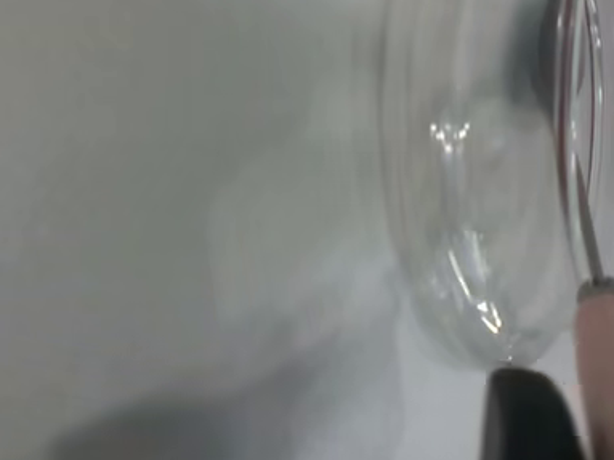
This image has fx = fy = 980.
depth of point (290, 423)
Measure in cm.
Approx. 13.5 centimeters
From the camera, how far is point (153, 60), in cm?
Approx. 10.6 centimeters
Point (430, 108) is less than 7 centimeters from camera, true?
No
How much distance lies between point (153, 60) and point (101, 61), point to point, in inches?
Approx. 0.3 inches
